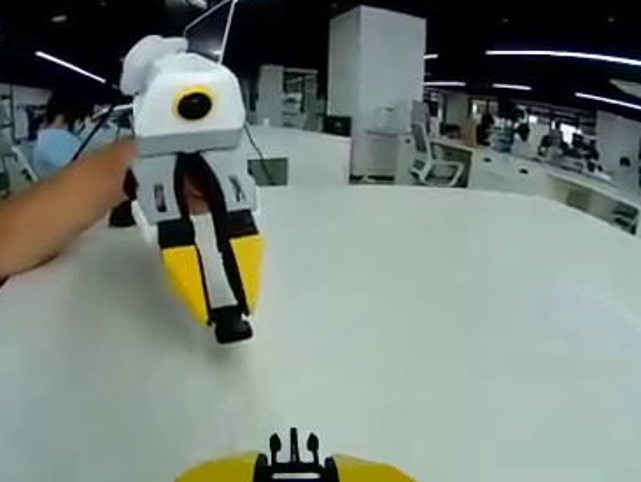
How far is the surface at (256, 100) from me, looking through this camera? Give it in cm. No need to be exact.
537 centimeters
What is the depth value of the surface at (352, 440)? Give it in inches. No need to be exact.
6 inches
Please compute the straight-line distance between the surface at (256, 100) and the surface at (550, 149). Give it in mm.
4241 millimeters
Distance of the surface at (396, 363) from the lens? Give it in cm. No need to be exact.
21 centimeters
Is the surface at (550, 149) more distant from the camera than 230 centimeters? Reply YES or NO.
YES
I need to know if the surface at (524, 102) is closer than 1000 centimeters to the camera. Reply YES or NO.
YES
